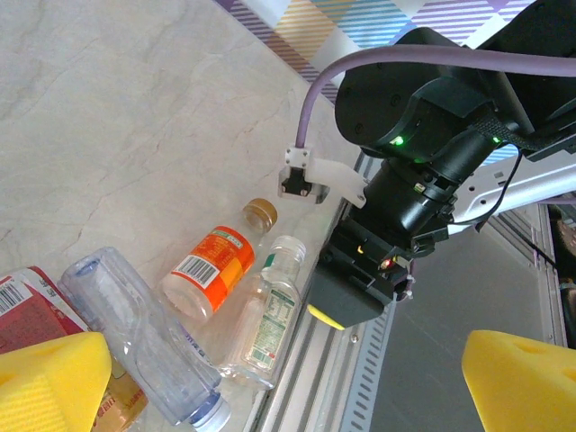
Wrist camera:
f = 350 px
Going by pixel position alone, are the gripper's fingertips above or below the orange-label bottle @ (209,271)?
Below.
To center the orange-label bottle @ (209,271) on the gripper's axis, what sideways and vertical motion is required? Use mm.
Left by 67 millimeters, down by 113 millimeters.
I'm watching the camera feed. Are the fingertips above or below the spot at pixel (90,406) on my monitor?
Above.
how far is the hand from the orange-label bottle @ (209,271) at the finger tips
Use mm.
~240 millimeters.
